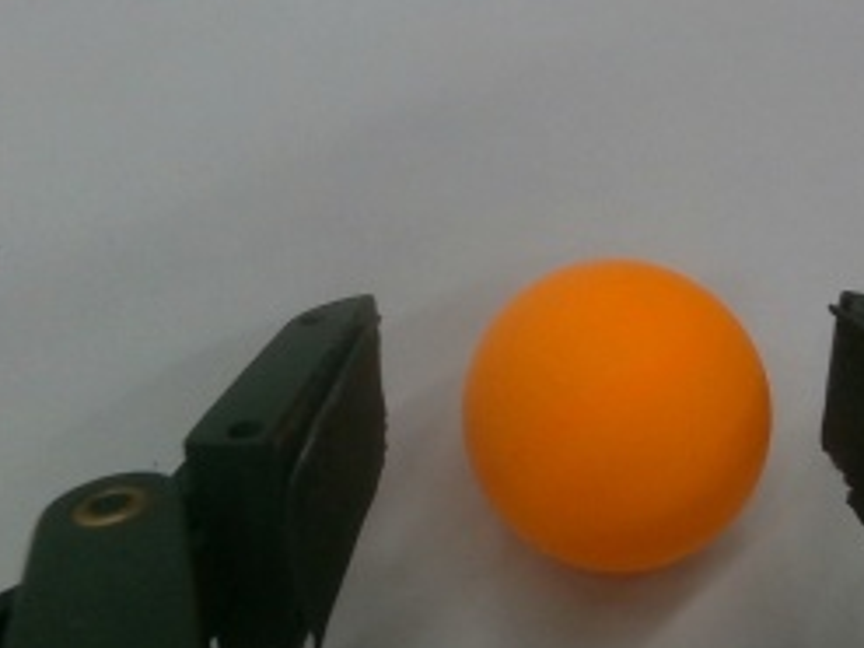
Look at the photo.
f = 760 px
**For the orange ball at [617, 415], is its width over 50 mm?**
No

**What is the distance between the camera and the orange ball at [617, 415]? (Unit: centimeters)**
8.6 cm

